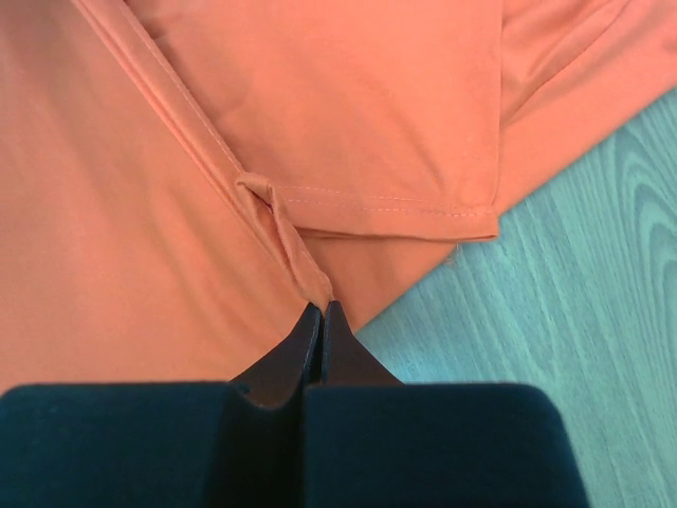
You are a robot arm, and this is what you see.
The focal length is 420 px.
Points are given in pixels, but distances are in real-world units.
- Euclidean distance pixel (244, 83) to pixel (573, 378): 0.22 m.
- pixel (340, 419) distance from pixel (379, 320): 0.18 m.
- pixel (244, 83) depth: 0.20 m.
